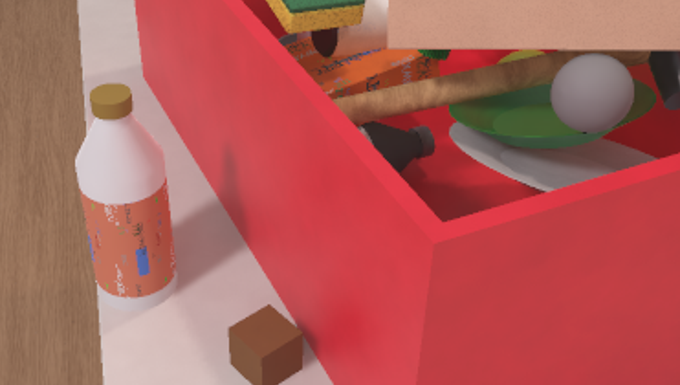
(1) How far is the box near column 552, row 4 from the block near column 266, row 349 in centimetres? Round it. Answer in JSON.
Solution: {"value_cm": 32}
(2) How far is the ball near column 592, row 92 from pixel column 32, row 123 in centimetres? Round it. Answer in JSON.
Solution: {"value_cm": 214}
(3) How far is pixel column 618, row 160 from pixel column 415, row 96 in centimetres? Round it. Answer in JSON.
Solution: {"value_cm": 18}
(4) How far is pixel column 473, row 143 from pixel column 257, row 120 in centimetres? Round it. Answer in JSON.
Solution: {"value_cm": 17}
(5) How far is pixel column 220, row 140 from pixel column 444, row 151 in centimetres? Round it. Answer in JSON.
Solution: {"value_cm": 24}
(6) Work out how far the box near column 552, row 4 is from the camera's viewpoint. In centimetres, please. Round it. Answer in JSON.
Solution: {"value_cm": 67}
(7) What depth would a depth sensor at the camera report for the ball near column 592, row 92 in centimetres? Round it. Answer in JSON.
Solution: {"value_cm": 66}
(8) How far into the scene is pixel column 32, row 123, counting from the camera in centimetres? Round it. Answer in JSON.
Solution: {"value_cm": 252}
